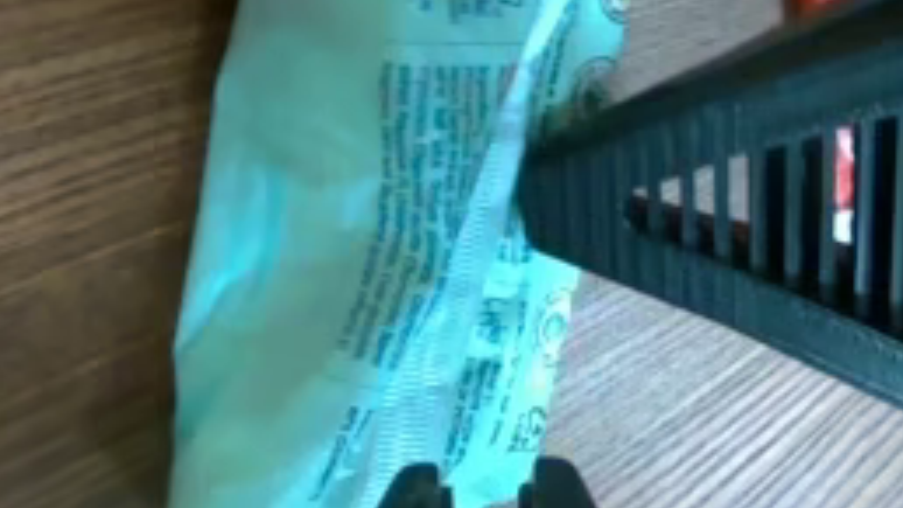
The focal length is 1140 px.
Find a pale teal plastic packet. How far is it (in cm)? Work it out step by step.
Pixel: (425, 43)
Edges: (207, 157), (517, 214)
Apparent size = sqrt((517 - 207)**2 + (214 - 157)**2) = 315 px
Real size ~ 4.4 cm
Depth = focal length * real size / apparent size = 1140 * 4.4 / 315 = 15.9 cm
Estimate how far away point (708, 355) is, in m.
0.265
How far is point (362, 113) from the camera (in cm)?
14.5
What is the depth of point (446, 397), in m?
0.164
